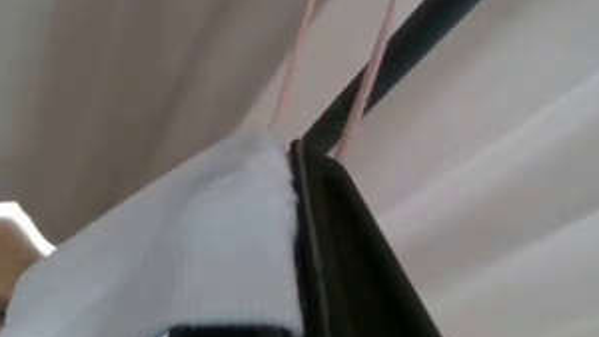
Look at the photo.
> What's the spatial distance between pixel (40,224) and pixel (34,198)? (in millimeters) Tell me briefly.
They're about 81 mm apart.
> What's the spatial distance between pixel (60,74) and pixel (20,244)? (in millimeters) Tell me briefly.
They're about 455 mm apart.
> What's the spatial distance between pixel (168,56) and pixel (204,102)? (in millimeters) Tell me briefly.
They're about 87 mm apart.
> Report the depth value at pixel (168,56). (in millimeters) Tell me briefly.
The camera is 771 mm from pixel (168,56).
